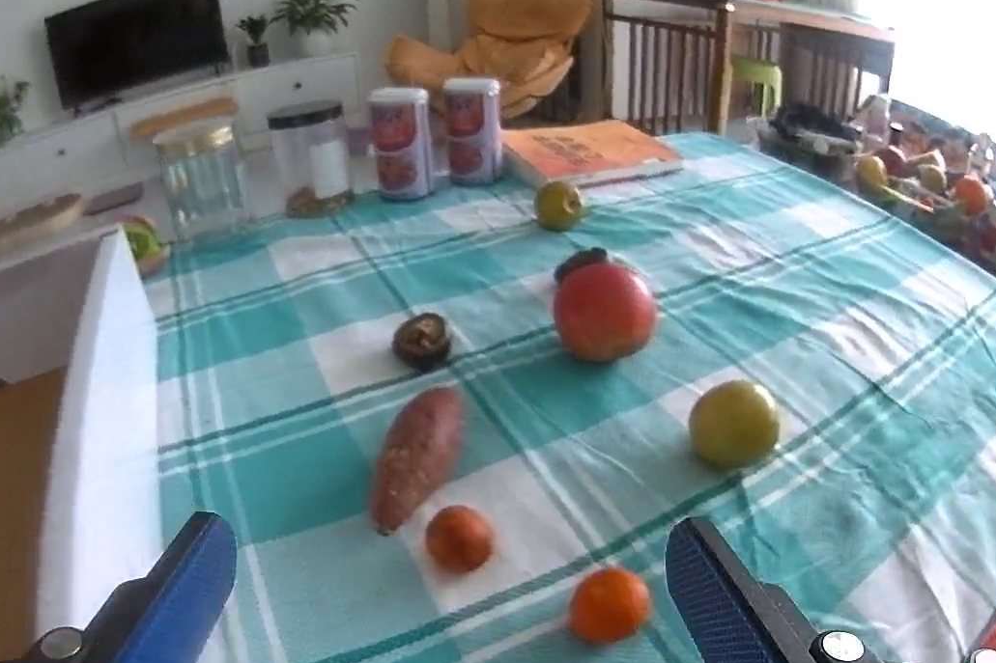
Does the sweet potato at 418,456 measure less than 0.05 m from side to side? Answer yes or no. yes
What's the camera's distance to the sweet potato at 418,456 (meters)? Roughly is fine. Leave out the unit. 0.29
